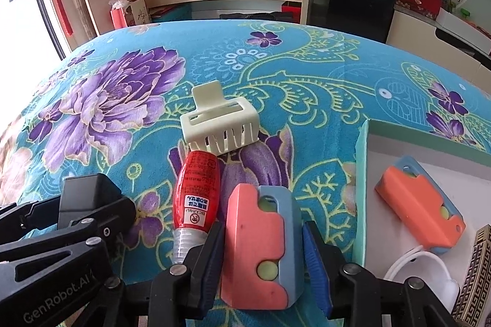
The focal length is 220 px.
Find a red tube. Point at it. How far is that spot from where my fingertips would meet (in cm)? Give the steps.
Where the fingertips would meet: pixel (264, 232), depth ≈ 12.9 cm
Red tube: pixel (197, 190), depth ≈ 12.6 cm
Ahead = object depth − fingertip depth = 12.6 − 12.9 = -0.3 cm
Right of the fingertips ≈ -3.9 cm
Down from the fingertips ≈ -2.5 cm
Distance = √(ahead² + right² + down²) = √((-0.3)² + (-3.9)² + (-2.5)²) = 4.6 cm
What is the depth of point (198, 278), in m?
0.075
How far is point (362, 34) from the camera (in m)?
0.915
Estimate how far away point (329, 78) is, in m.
0.204
